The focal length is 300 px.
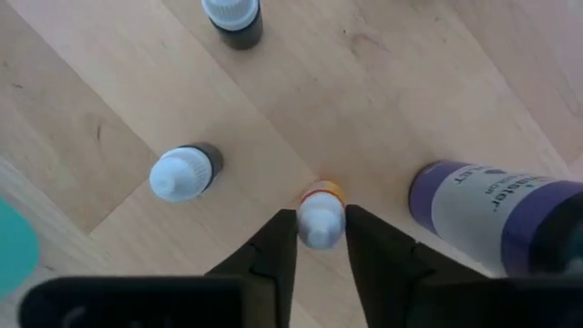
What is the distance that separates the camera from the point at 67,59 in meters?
0.118

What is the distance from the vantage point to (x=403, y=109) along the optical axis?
125 millimetres

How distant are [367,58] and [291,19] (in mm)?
35

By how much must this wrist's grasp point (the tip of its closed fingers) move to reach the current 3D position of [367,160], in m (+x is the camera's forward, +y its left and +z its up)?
(0.018, -0.021, 0.021)

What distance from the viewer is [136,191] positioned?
12.6cm

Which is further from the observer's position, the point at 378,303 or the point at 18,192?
the point at 18,192

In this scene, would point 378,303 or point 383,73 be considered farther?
point 383,73

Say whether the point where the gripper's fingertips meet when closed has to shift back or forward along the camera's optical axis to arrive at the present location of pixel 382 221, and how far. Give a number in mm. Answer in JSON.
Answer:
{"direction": "back", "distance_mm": 20}

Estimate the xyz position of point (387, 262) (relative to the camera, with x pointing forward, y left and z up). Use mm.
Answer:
(69, -22, -23)

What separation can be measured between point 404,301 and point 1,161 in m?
0.159

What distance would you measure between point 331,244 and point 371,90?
6.7 cm

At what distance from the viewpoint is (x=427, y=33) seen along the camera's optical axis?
0.121 meters

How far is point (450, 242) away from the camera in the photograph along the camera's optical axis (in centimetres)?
10.5

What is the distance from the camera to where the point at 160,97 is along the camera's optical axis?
0.398 ft

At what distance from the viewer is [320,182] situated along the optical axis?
12.4 centimetres

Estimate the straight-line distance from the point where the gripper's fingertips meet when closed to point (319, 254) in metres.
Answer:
0.033

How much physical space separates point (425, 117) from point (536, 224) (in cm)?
6.6

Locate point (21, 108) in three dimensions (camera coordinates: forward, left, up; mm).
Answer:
(119, 111, 23)

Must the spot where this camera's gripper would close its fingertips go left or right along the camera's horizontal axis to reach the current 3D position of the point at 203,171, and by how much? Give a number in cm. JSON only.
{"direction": "left", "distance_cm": 4.0}

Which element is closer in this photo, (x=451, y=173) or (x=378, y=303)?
(x=378, y=303)

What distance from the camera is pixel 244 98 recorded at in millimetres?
122

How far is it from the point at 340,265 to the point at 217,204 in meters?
0.062

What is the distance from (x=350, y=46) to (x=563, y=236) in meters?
0.093

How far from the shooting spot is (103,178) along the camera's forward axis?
0.408ft

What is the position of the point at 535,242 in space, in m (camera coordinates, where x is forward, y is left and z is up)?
(0.068, -0.056, -0.018)
